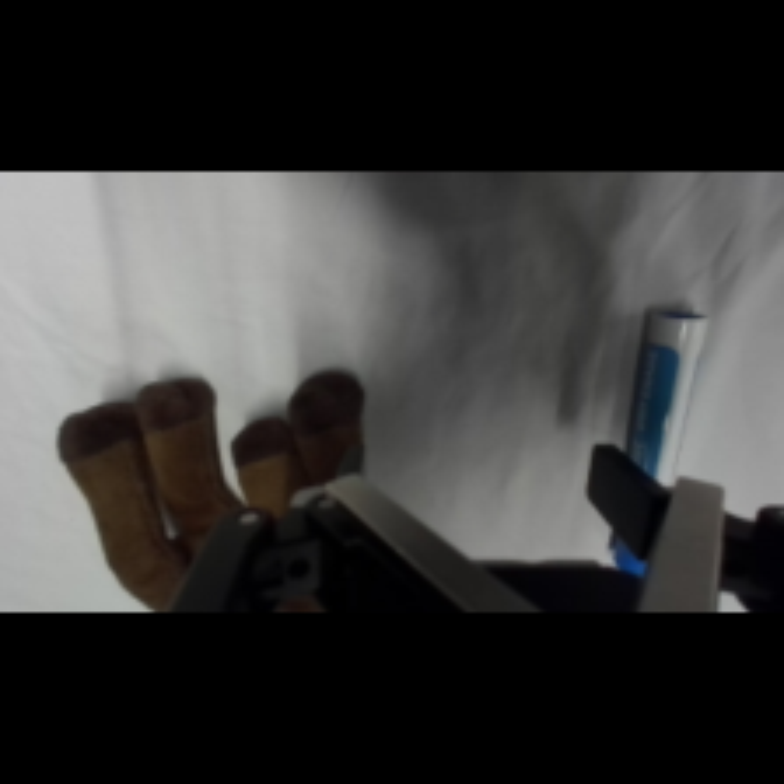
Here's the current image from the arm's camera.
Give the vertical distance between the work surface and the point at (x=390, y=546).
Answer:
4.4 inches
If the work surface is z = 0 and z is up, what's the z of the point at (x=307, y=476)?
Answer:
0.8 inches
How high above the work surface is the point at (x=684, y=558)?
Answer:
4.4 inches
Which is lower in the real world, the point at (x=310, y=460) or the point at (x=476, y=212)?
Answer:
the point at (x=476, y=212)
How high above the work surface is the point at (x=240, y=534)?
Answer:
4.2 inches
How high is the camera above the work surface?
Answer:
7.2 inches
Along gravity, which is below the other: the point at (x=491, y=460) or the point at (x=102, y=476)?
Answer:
the point at (x=491, y=460)
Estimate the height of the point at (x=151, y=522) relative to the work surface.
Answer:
1.3 inches
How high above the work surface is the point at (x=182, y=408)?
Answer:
0.8 inches
